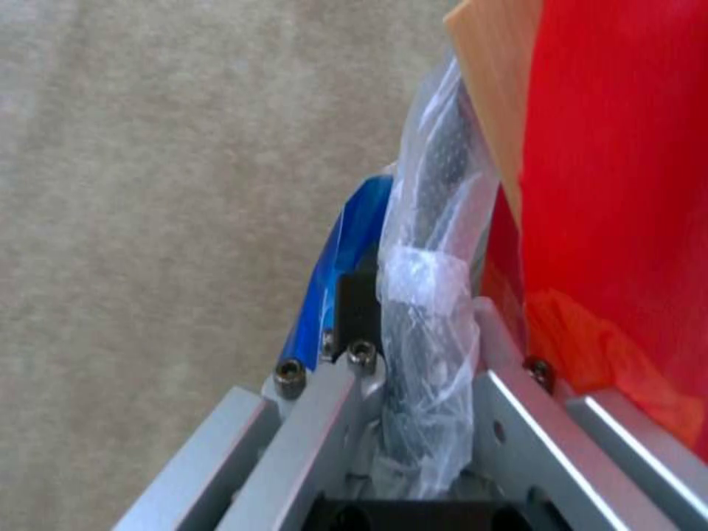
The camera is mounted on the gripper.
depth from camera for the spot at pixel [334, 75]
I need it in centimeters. approximately 49.5 centimeters
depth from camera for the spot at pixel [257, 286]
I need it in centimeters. approximately 39.5 centimeters
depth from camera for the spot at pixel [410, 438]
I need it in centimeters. approximately 9.6 centimeters
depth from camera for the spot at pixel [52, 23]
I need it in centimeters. approximately 43.4 centimeters
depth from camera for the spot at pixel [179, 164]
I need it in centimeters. approximately 41.6 centimeters
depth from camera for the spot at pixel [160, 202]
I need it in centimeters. approximately 40.0 centimeters
